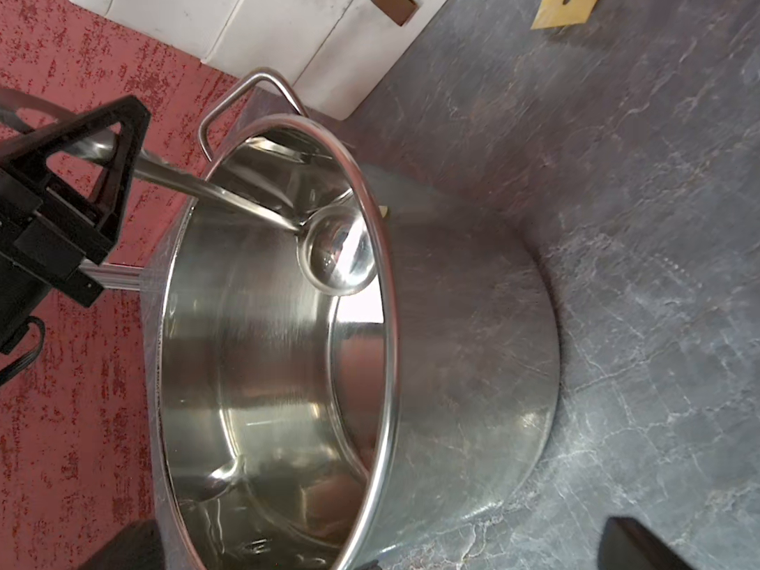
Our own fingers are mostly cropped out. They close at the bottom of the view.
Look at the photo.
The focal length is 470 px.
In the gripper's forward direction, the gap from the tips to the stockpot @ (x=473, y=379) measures 12 centimetres.
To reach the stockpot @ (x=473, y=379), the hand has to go right.
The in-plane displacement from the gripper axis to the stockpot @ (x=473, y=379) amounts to 5 centimetres to the right and 5 centimetres down.
